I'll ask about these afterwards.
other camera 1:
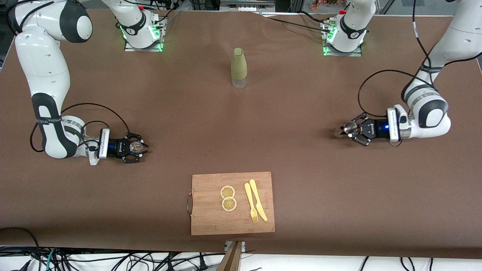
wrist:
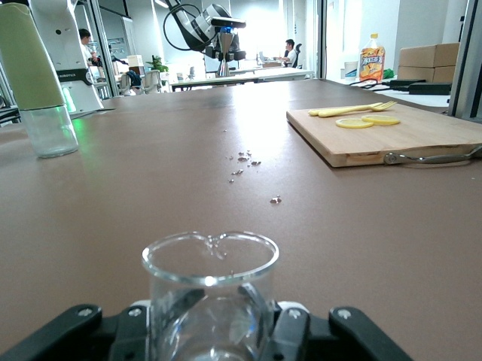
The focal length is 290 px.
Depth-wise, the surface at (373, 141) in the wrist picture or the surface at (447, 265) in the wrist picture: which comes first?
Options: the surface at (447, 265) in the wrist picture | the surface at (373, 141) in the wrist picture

the surface at (447, 265) in the wrist picture

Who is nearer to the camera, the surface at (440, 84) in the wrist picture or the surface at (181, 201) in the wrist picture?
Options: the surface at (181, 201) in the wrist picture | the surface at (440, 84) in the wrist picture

the surface at (181, 201) in the wrist picture

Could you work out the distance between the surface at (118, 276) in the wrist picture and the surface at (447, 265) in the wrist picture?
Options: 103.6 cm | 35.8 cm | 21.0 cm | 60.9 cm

21.0 cm

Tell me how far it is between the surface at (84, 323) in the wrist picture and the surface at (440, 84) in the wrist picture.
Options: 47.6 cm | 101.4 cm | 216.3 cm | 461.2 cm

101.4 cm

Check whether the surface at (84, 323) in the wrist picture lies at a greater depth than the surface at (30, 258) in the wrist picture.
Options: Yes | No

No

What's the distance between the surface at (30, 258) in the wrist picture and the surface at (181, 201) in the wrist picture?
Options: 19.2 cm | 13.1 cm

13.1 cm

